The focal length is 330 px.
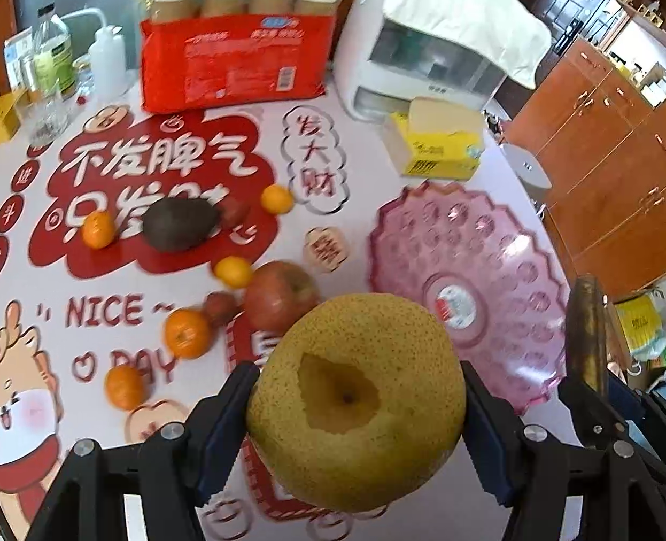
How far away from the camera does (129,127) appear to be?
384 millimetres

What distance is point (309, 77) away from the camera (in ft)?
1.49

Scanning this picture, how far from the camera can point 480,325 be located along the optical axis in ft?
1.21

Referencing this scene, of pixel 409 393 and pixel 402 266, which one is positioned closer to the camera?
pixel 409 393

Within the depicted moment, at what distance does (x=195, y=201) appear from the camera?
30.4cm

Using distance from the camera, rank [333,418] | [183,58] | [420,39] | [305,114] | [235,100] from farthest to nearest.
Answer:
[305,114] > [235,100] > [420,39] > [183,58] > [333,418]

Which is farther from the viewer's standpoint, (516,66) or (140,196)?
(516,66)

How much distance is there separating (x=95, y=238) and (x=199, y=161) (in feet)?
0.55

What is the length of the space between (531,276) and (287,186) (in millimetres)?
335

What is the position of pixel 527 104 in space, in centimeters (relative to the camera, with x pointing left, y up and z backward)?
(-126.7, 112.1, -170.1)

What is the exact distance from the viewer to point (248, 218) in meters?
0.36

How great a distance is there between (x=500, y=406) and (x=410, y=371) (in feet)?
0.10

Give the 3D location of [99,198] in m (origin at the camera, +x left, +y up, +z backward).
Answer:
(0.288, 0.091, -0.323)

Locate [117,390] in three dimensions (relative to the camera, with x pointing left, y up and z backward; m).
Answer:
(0.181, -0.097, -0.217)

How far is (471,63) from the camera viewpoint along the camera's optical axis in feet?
1.34

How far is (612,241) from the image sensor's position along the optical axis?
1251mm

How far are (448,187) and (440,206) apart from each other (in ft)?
0.08

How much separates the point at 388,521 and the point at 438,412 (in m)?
0.26

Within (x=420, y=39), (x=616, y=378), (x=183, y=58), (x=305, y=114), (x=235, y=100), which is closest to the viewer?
(x=616, y=378)

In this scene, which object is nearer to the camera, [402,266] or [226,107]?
[402,266]

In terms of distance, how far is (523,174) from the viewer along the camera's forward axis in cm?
117.9

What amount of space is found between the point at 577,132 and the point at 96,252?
2.12 m

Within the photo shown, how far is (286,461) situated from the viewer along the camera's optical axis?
3.05 inches
